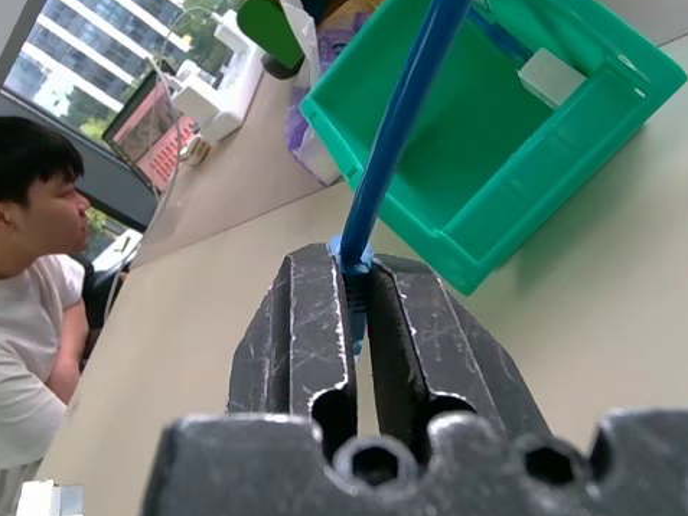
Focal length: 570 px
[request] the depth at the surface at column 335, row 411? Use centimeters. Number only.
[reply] 6.3
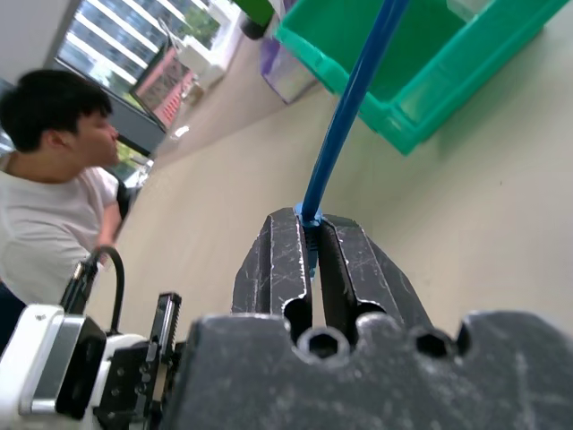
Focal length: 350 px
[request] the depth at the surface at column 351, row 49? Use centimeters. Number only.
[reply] 28.7
